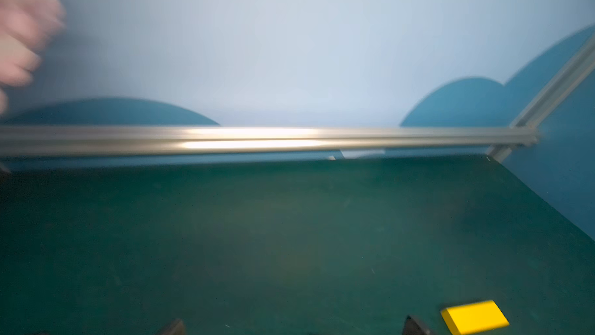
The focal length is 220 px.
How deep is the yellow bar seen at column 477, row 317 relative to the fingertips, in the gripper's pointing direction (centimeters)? 13.0 centimeters
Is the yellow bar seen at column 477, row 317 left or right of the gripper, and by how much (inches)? right: 10.0 inches
